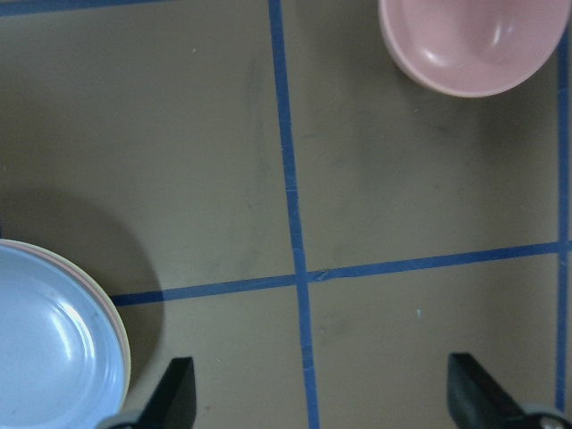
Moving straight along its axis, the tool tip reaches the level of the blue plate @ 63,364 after 18.4 centimetres.
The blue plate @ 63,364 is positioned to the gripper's left.
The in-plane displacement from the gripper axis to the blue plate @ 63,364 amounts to 20.4 centimetres to the left and 8.6 centimetres down.
